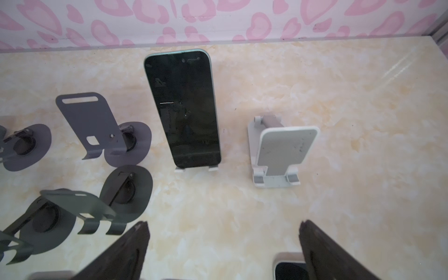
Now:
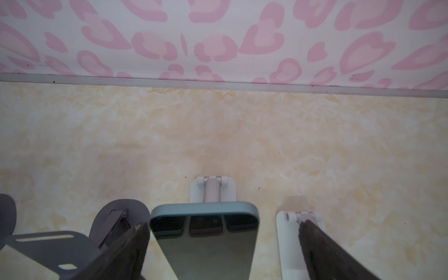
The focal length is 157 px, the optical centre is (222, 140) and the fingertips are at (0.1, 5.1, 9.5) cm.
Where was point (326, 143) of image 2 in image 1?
[291, 75]
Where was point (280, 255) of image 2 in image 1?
[250, 149]
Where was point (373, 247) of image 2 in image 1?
[325, 142]
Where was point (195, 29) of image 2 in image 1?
out of view
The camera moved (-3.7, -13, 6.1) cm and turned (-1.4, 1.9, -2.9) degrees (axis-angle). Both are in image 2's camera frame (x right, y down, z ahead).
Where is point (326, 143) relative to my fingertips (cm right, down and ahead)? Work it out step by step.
In image 1: (291, 75)
Lens distortion: small, but non-square pixels can throw off triangulation
Estimated depth ≈ 26.6 cm
Right of the camera = (x − centre x) × depth ÷ focal length = (326 − 222) × 26.6 ÷ 157 = 17.6 cm
Down from the camera = (y − centre y) × depth ÷ focal length = (143 − 140) × 26.6 ÷ 157 = 0.5 cm
From the fingertips = (right, down, depth) − fingertips = (17.6, 0.5, 26.6) − (0.1, 5.1, 9.5) = (17.5, -4.6, 17.1) cm
Would the fingertips close on that exact spot? no
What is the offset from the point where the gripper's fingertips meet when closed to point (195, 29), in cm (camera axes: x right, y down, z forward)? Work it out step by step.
In image 1: out of view, so can't triangulate
Estimated depth ≈ 24.4 cm
Right of the camera ≈ -4.2 cm
Down from the camera ≈ -16.2 cm
From the fingertips = (right, down, depth) − fingertips = (-4.2, -16.2, 24.4) − (0.1, 5.1, 9.5) = (-4.3, -21.3, 14.9) cm
Would the fingertips close on that exact spot? no
